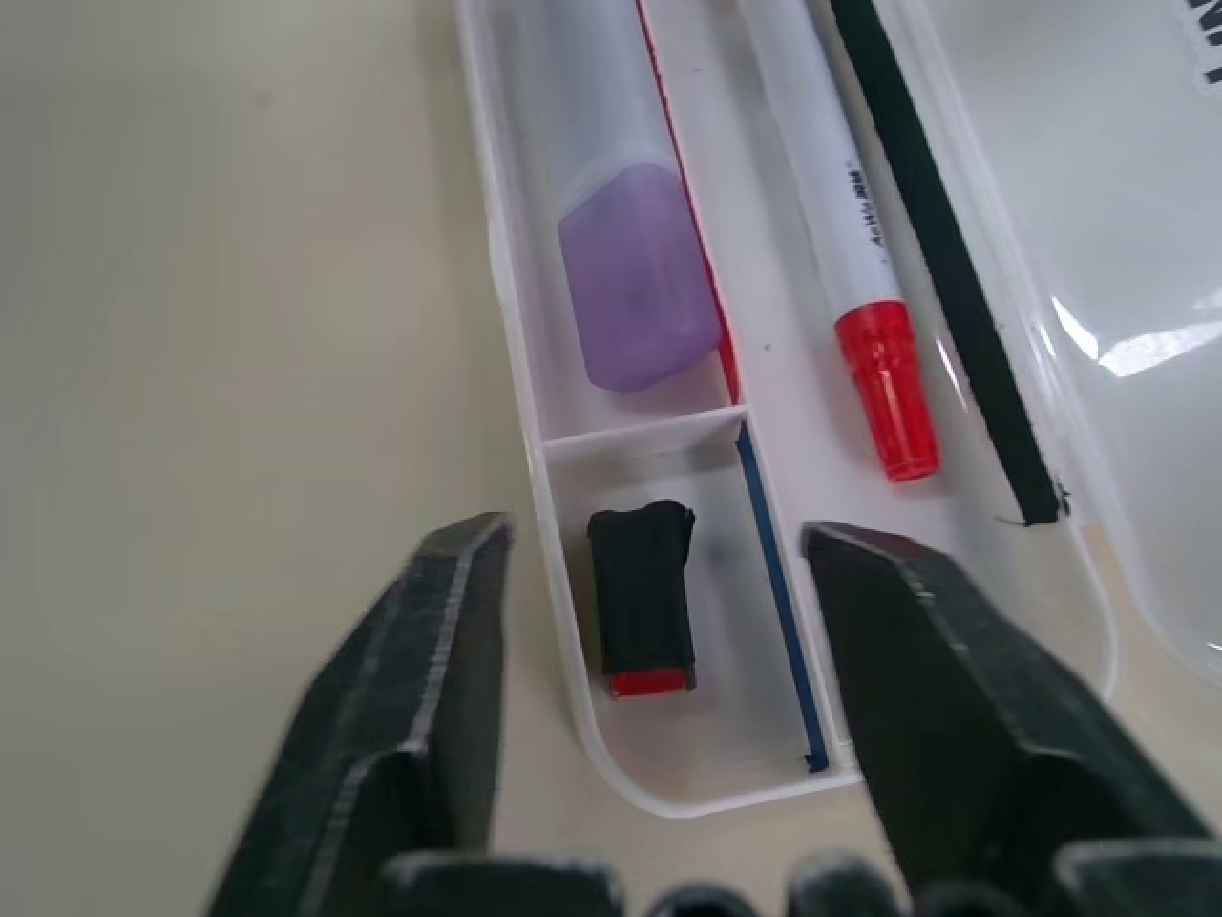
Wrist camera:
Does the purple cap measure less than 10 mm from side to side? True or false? false
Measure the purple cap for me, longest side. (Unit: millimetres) about 39 mm
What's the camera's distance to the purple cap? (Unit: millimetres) about 137 mm
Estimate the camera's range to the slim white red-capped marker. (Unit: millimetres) about 144 mm
